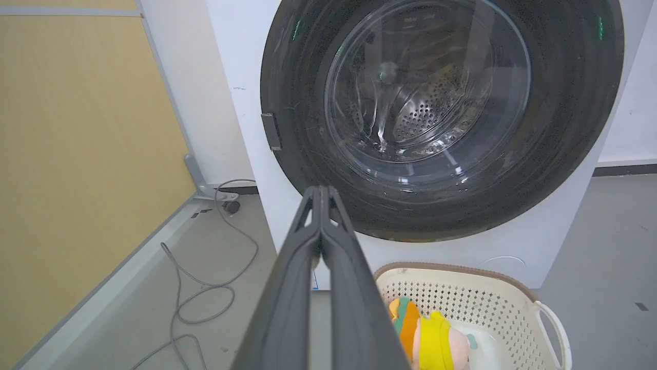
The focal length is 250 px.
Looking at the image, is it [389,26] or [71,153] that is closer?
[389,26]

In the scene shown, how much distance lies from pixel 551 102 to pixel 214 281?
893 mm

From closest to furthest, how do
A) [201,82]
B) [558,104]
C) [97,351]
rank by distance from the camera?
[558,104]
[97,351]
[201,82]

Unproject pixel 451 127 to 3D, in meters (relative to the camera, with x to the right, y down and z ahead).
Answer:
(0.222, -0.089, 0.444)

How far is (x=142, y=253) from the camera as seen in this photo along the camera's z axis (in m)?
0.856

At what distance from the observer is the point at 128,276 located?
0.797 metres

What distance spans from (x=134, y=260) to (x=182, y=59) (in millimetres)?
733

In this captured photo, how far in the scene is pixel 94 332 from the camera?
65.8 centimetres

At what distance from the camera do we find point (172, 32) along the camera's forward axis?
880mm

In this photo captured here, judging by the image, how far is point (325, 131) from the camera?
440 millimetres

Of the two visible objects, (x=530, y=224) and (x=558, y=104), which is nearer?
(x=558, y=104)

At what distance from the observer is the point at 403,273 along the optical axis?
0.537m

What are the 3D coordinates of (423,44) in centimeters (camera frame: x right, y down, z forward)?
(14.8, -20.3, 38.0)

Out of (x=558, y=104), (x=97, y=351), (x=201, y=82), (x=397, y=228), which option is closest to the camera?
(x=558, y=104)

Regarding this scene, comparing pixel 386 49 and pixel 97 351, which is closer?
pixel 386 49

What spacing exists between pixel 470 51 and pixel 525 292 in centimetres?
42.9

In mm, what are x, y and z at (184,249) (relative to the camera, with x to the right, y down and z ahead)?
(-525, 264, 920)

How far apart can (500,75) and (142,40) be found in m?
1.063

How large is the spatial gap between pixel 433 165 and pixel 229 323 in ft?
2.053

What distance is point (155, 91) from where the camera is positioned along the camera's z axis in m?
0.905

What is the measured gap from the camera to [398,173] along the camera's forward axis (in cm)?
48.8

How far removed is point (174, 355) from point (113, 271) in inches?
14.17

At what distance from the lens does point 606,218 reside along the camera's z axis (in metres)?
0.744
